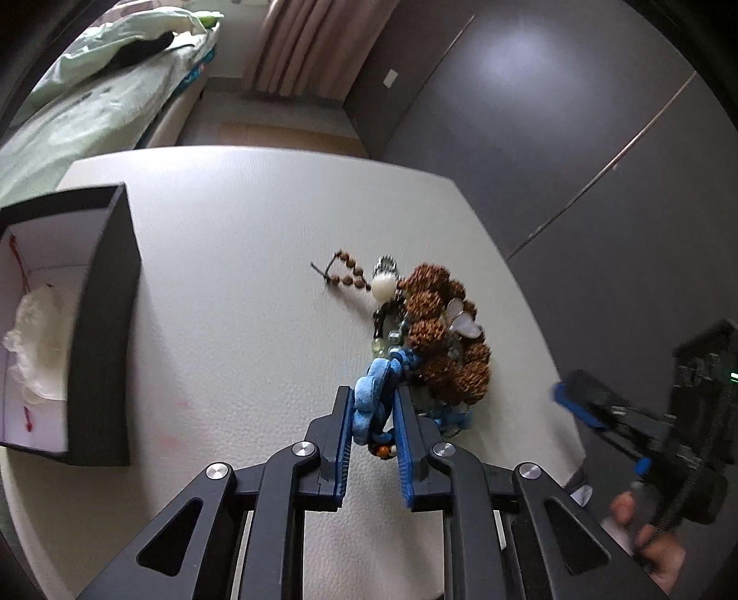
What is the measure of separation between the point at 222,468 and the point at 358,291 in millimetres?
136

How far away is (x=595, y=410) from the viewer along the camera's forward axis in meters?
0.112

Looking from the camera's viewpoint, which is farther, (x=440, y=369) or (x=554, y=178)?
(x=554, y=178)

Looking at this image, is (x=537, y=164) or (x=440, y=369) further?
(x=537, y=164)

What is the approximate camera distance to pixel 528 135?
0.508m

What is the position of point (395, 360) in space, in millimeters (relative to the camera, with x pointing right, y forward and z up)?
(11, 126, -18)

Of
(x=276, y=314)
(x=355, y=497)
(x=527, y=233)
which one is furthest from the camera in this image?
(x=527, y=233)

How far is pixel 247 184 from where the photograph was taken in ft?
0.609

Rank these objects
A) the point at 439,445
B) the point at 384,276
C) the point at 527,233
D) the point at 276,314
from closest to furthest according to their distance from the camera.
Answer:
the point at 439,445 < the point at 276,314 < the point at 384,276 < the point at 527,233

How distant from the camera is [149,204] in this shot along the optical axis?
0.141 m

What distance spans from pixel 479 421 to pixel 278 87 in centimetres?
165.3

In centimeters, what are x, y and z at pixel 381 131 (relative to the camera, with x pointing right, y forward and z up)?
(4.8, 104.9, 83.1)

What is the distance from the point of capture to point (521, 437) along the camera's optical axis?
0.589 feet

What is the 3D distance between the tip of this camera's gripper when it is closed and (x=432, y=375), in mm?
32

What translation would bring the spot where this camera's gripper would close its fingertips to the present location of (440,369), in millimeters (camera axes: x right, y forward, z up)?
(34, 5, 11)

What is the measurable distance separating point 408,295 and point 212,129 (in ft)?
4.095

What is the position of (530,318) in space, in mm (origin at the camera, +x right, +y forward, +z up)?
(159, 251, 2)

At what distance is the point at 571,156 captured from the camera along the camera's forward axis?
0.427 meters

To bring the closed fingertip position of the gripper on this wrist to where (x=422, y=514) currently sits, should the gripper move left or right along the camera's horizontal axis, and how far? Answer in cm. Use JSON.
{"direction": "right", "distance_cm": 2.9}

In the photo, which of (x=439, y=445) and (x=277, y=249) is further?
(x=277, y=249)

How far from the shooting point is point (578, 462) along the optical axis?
189mm

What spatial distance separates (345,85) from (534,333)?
1647 millimetres

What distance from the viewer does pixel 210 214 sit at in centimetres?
16.0

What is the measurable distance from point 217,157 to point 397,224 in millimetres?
169

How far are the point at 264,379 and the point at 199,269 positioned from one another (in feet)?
0.248

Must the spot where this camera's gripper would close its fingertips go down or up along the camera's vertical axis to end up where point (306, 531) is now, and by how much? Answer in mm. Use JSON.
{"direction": "down", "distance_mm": 62}

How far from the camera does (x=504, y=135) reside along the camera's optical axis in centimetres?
56.7
